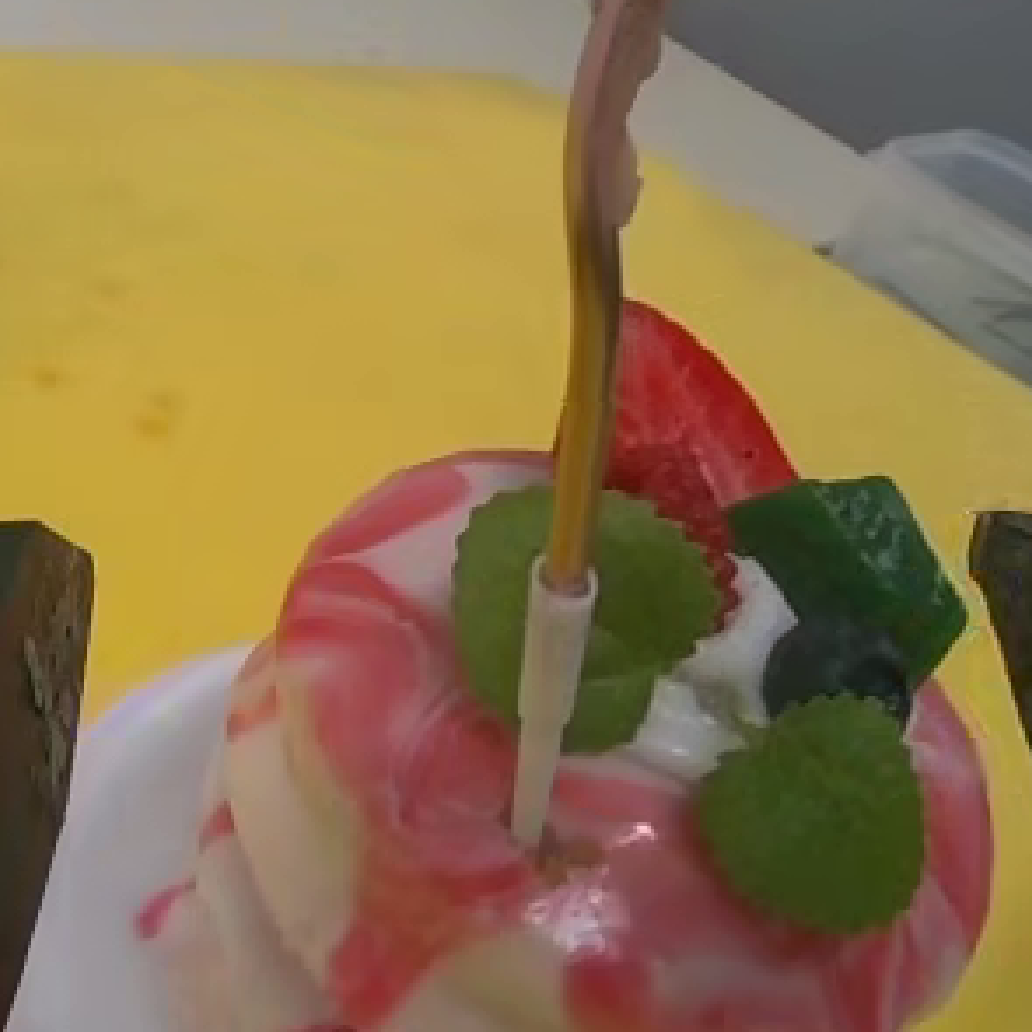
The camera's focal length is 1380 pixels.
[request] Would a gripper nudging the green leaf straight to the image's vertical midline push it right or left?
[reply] left
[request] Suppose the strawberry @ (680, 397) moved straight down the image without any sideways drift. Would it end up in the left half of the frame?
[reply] no
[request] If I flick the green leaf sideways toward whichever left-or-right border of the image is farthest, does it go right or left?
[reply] left
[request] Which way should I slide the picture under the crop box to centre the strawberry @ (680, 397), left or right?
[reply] left
